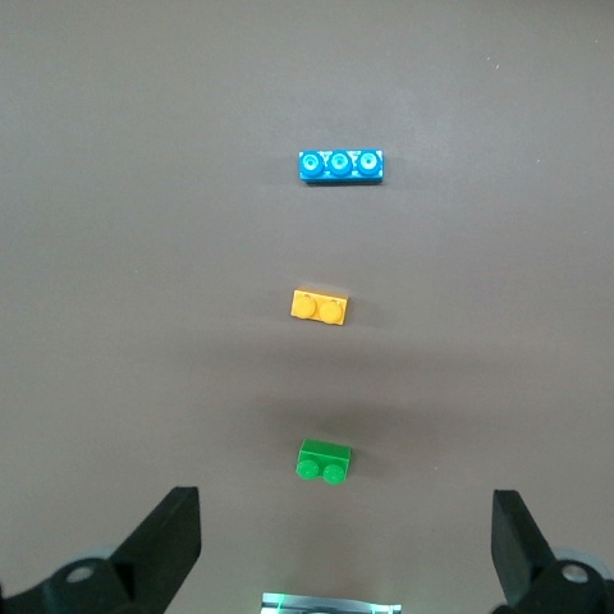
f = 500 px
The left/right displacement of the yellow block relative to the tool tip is 5.2 centimetres left.
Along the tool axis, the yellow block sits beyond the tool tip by 41.6 centimetres.
